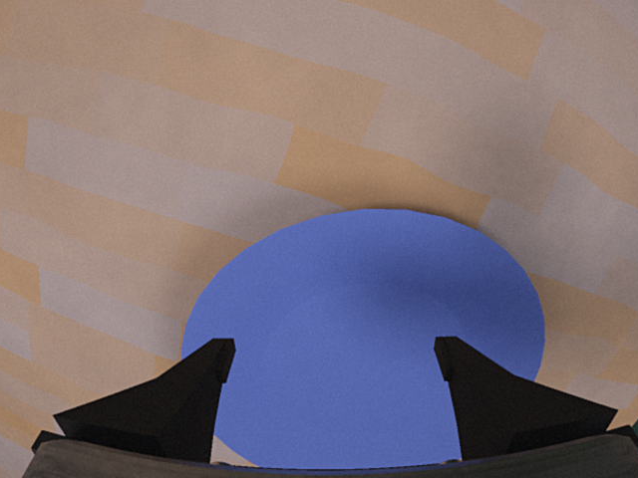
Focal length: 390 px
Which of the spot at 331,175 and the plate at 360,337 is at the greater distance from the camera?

plate at 360,337

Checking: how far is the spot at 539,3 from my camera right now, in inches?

7.0

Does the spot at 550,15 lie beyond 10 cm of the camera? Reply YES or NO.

YES

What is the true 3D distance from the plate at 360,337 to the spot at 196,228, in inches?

5.2

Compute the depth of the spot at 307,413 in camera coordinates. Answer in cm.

29.3

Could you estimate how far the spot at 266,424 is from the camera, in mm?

291

